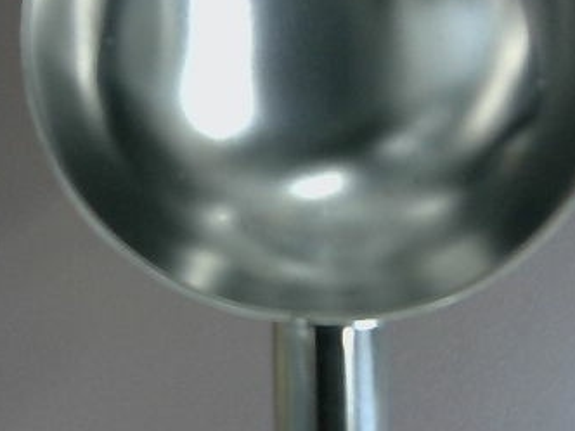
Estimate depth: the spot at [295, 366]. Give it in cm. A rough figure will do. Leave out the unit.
13
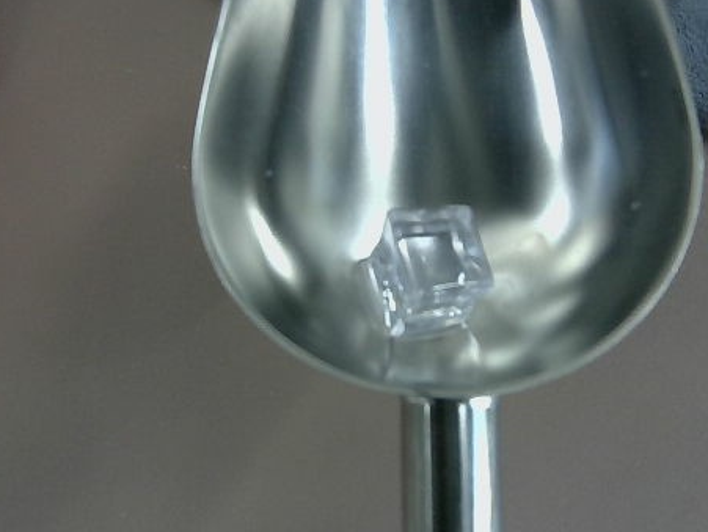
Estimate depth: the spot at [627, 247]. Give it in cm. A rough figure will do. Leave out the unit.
13
